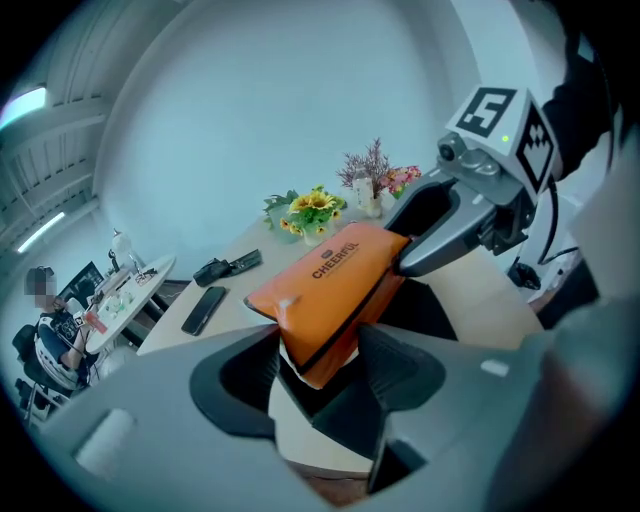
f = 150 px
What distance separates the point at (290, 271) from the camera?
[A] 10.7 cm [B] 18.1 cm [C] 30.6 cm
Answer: A
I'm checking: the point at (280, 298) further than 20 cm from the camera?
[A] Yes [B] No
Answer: B
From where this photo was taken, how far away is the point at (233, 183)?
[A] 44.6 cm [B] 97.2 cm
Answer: B
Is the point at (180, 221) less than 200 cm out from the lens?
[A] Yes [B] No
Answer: A
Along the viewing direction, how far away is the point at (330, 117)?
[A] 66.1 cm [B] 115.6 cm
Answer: A
